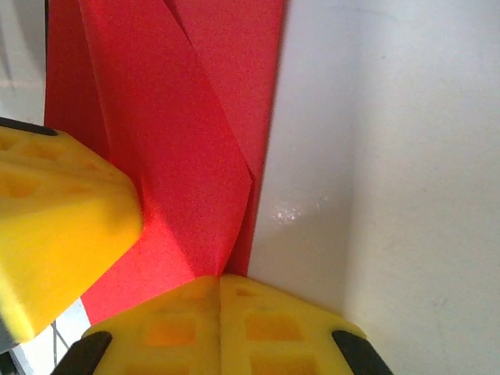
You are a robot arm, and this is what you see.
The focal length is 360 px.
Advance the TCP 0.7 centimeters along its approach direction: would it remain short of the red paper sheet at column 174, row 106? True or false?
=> true
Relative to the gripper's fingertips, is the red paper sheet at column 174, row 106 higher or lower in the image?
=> higher
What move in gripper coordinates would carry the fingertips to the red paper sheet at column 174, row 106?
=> 1.1 centimeters to the left, 4.5 centimeters up, 1.8 centimeters forward
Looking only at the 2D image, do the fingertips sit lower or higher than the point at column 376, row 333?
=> higher
